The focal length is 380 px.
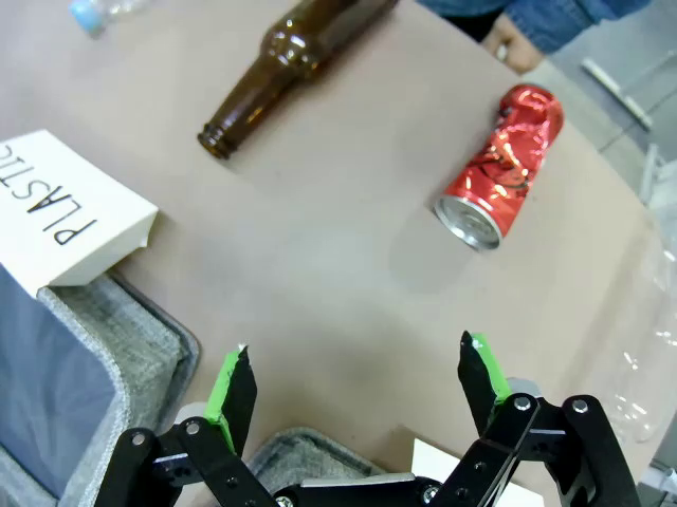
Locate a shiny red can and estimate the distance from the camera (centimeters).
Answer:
[504, 164], 22.9 centimeters

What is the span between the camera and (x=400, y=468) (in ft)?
0.798

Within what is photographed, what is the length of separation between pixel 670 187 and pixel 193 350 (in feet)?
6.594

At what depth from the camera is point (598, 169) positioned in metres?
0.292

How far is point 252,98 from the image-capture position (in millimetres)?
221

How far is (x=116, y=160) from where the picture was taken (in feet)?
0.799

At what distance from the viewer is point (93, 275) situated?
7.21 inches

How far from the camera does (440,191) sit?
0.268 metres

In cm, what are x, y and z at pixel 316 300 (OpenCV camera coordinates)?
(-1.4, 2.6, 25.0)

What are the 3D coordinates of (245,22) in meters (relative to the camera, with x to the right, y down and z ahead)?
(-0.075, -0.193, 0.265)

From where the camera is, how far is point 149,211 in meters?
0.206

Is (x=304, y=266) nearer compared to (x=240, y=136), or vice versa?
(x=240, y=136)

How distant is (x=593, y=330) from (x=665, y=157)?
1960 millimetres

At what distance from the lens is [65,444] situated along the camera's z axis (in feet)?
0.692

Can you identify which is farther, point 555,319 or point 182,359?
point 555,319

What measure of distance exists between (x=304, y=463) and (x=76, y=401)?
0.546ft

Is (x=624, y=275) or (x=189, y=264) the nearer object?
(x=189, y=264)

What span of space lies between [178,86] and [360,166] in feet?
0.498
